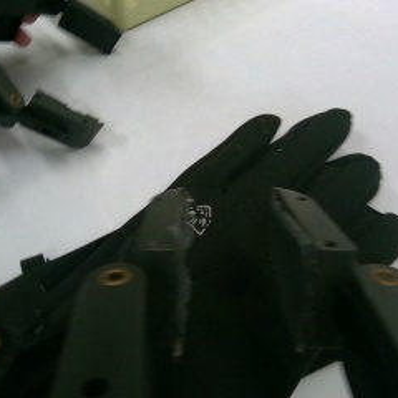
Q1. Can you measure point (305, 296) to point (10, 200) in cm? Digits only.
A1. 18.3

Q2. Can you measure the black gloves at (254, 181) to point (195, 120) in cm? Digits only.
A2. 6.3

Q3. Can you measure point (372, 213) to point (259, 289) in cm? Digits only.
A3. 7.0

